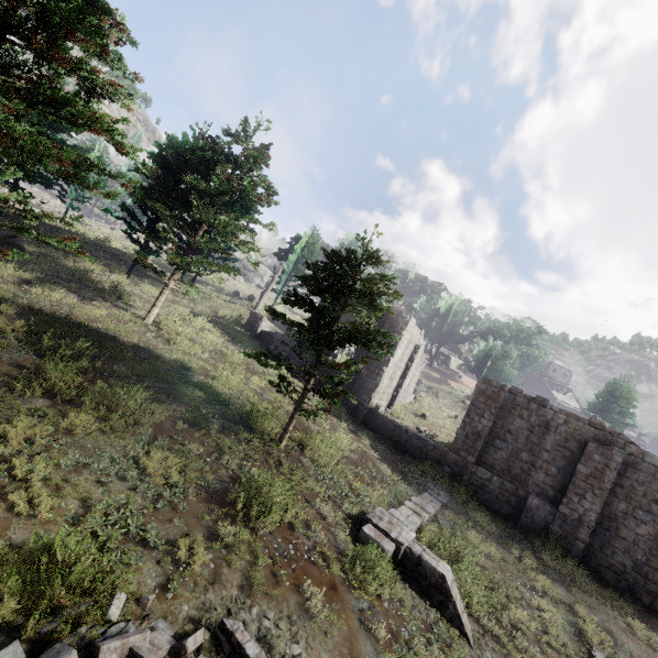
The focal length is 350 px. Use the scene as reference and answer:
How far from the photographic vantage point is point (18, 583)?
15.4 feet

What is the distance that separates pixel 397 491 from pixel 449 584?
490 centimetres

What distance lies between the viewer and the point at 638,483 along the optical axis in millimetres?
15154

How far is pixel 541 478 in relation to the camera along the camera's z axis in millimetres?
16710

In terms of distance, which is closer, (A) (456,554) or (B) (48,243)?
(B) (48,243)

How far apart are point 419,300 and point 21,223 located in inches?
2703

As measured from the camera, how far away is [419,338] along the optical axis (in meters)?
25.5

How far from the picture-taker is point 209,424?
1108 cm

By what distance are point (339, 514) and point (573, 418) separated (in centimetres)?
1296

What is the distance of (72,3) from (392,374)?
68.7 ft

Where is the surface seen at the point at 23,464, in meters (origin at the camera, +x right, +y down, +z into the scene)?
(-5.46, 2.43, 6.23)

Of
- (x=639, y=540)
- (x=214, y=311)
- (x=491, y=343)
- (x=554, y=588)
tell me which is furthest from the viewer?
(x=491, y=343)

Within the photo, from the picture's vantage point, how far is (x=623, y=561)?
48.5 feet

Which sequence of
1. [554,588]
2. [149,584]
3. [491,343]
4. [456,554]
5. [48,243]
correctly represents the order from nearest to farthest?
[149,584]
[48,243]
[456,554]
[554,588]
[491,343]

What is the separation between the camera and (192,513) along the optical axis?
747 cm

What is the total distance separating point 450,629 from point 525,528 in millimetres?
10310

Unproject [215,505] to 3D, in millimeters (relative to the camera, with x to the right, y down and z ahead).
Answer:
(-2567, 3978, 7917)

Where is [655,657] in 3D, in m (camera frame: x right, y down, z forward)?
(10.35, 10.43, 11.44)

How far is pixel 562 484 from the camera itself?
16300 millimetres

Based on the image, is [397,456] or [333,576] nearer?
[333,576]

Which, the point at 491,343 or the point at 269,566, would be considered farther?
the point at 491,343

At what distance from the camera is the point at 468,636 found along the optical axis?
28.0 feet

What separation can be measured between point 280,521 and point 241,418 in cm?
476
